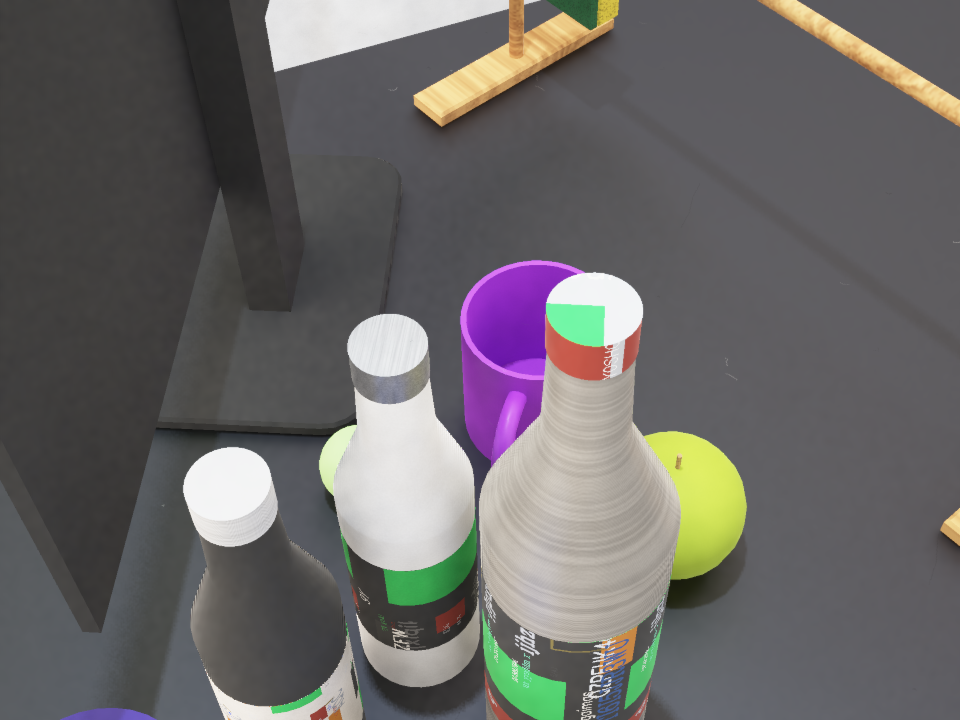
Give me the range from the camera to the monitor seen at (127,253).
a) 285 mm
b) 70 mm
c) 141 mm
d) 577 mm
d)
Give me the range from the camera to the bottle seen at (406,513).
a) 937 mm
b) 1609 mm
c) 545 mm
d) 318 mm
c)
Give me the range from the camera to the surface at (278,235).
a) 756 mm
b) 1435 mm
a)
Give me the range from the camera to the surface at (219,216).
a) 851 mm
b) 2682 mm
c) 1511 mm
a)
